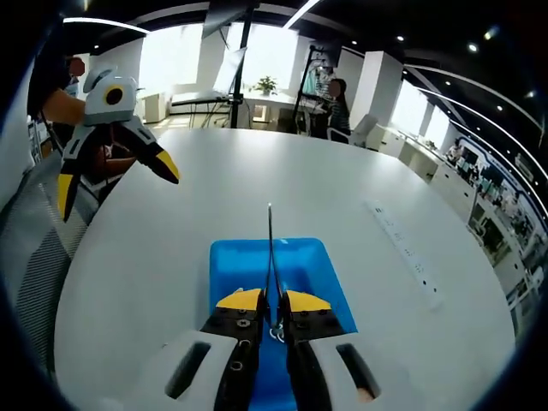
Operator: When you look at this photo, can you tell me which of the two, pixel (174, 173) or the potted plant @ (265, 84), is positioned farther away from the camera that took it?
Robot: the potted plant @ (265, 84)
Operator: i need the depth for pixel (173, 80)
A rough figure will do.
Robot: 2881 millimeters
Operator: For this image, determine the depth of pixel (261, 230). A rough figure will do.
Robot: 269 millimeters
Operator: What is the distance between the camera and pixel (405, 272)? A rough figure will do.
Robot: 239 millimeters
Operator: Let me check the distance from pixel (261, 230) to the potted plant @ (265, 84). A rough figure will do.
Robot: 3092 millimeters
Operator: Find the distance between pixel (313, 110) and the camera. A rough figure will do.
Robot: 1894 millimeters
